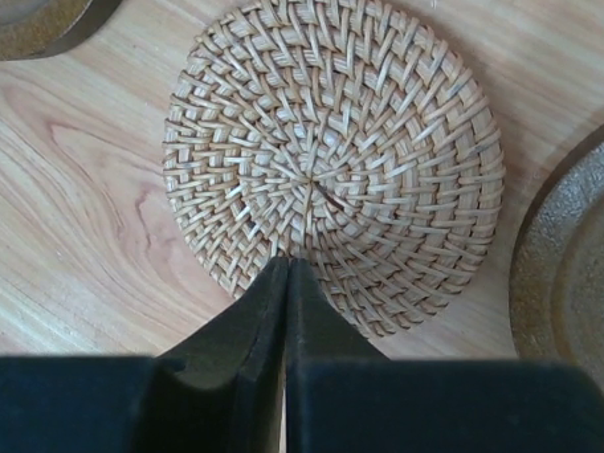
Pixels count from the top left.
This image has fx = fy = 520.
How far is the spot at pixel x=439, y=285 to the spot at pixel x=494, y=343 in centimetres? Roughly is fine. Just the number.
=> 3
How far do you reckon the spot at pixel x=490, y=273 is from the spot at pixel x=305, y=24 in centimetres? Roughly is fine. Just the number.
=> 8
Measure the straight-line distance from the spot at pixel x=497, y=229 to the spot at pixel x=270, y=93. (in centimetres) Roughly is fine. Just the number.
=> 7
